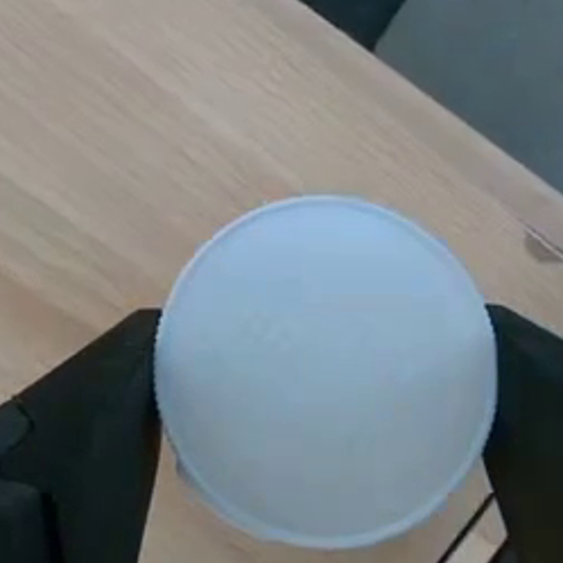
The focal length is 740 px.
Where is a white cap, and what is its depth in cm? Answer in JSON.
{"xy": [324, 340], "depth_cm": 9.1}
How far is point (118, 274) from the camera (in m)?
0.17
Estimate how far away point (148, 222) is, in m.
0.17
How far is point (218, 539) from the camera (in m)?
0.16
